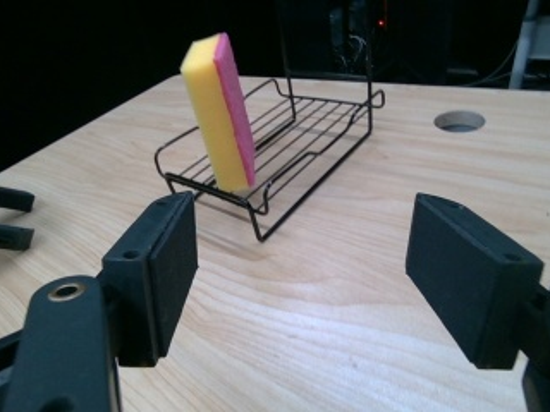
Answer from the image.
Seen from the camera, point (413, 315) lies at a depth of 0.23 m.
From the lens, the sponge at (219, 110) is about 0.27 m away.
Point (229, 332) sits 0.25 m from the camera.
Of point (76, 162) and point (48, 42), the camera is closer to point (76, 162).
For point (385, 201) versus point (177, 347), closer to the camera is point (177, 347).
The camera is separated from point (207, 62) by 0.25 m.
